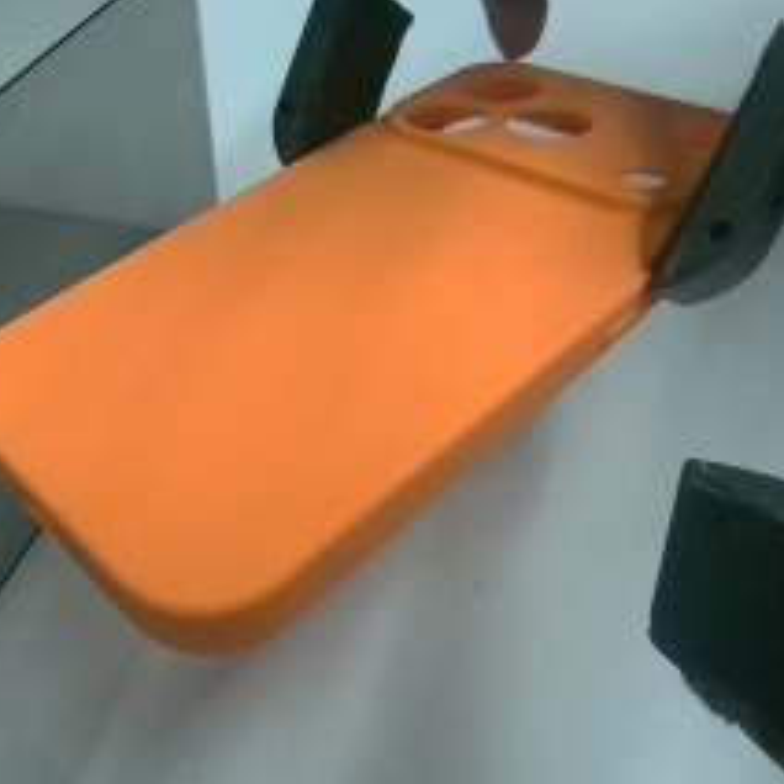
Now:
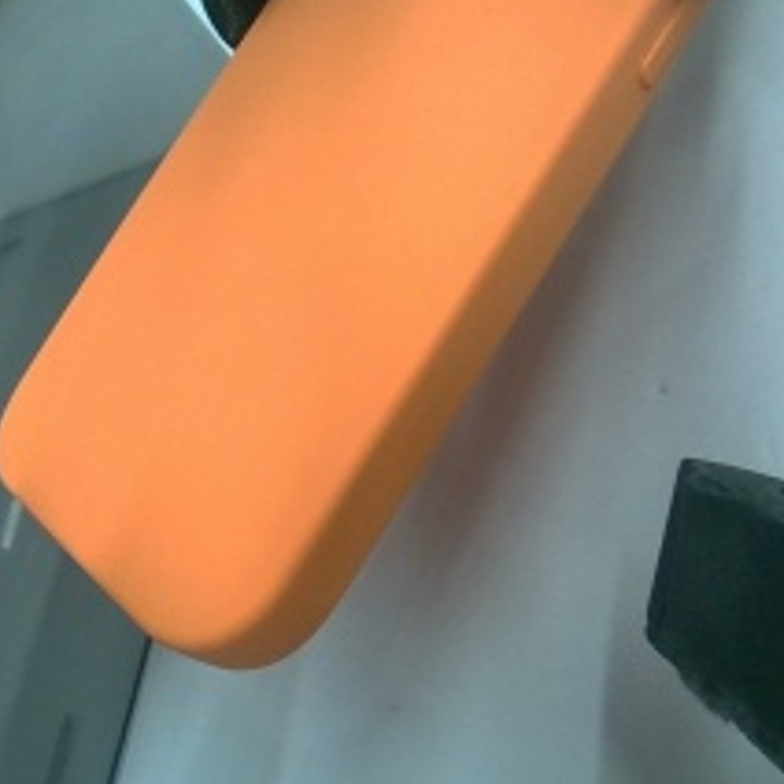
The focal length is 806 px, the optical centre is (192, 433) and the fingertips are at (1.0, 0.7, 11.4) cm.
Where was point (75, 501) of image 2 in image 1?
[49, 456]
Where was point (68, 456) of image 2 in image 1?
[42, 416]
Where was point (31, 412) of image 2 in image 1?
out of view
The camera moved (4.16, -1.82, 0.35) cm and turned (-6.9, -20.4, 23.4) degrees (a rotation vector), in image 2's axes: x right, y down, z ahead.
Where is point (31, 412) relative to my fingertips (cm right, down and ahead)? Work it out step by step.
Match in image 1: out of view, so can't triangulate
Depth by eye ≈ 13.6 cm
Right of the camera = (x - centre x) * depth / focal length = (31 - 192) * 13.6 / 806 = -2.7 cm
Down from the camera = (y - centre y) * depth / focal length = (412 - 433) * 13.6 / 806 = -0.4 cm
From the fingertips = (right, down, depth) - fingertips = (-2.7, -0.4, 13.6) - (1.0, 0.7, 11.4) = (-3.7, -1.1, 2.2) cm
Between the fingers? no
